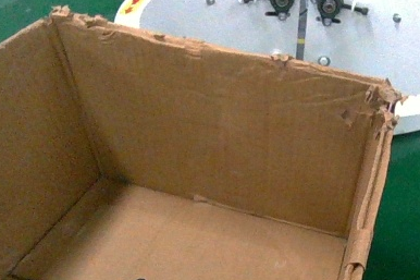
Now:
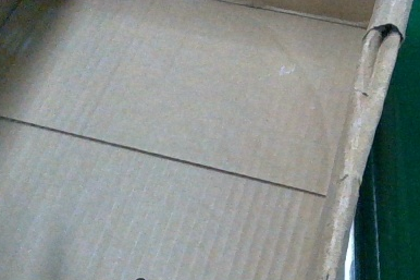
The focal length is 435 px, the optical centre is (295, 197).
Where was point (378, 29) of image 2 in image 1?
[352, 264]
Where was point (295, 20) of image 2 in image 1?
[286, 227]
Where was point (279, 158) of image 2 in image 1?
out of view
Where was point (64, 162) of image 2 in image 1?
out of view
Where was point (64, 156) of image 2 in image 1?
out of view
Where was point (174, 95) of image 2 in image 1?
[192, 278]
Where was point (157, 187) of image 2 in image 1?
out of view
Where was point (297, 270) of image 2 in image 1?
out of view
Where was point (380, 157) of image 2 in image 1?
out of view
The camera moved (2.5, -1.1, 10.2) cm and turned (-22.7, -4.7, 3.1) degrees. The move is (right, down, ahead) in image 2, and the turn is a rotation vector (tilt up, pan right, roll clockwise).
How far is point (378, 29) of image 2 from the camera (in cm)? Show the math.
Same point in image 1: (352, 264)
Lens distortion: small
Corrected for the turn = (352, 264) rotated by (22.7, 4.7, -3.1) degrees = (390, 84)
Shift in y = 84 - 29 = 55 px
Pixels from centre = 84 - 197 = -113 px
Depth = (focal length × move down - pixels from centre × move ahead) / shift = (435 × (-1.1) - (-113) × 10.2) / 55 = (-478.5 - (-1152.6)) / 55 = 674.1 / 55 = 12.3 cm
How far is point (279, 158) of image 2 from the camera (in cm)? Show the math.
Same point in image 1: out of view, so can't triangulate
Depth ≈ 30.1 cm
